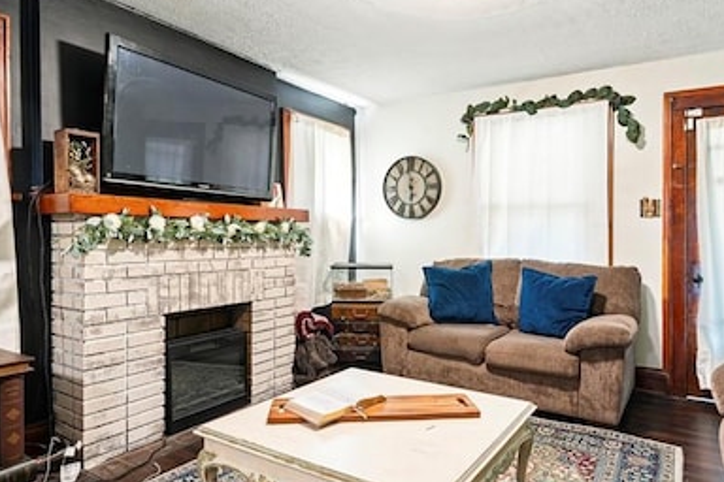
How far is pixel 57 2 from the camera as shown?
2709 millimetres

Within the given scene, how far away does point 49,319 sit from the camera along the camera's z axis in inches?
106

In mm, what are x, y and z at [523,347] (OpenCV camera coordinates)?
(1014, 667, 3027)

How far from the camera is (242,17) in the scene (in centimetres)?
309

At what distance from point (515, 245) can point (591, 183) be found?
2.53ft

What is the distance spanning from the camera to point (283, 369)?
368 cm

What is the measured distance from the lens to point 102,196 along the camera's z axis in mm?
2574

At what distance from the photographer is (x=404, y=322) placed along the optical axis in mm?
3563

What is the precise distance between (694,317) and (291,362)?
299 centimetres

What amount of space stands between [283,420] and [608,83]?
3.54 m

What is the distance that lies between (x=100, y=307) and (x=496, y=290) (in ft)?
8.92

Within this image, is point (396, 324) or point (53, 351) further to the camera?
point (396, 324)

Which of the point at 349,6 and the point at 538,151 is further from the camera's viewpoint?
the point at 538,151

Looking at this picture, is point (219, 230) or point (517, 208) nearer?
point (219, 230)

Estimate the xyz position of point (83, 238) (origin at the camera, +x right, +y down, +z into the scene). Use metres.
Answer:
(-1.34, -0.01, 2.48)

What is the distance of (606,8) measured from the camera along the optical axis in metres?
2.81

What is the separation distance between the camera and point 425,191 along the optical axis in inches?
184

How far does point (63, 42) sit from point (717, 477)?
3.93 metres

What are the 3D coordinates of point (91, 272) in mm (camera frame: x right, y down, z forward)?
(-1324, 157, 2514)

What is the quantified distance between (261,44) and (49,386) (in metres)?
2.48

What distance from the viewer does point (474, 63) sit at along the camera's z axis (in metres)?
3.76
